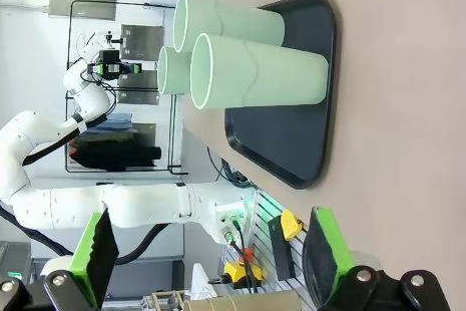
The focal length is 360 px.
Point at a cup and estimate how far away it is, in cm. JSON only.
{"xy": [197, 16], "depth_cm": 48.3}
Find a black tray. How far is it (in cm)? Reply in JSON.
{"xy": [283, 137], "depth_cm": 54.0}
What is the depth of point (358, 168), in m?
0.380
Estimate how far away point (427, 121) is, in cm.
28.8
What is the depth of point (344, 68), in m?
0.408
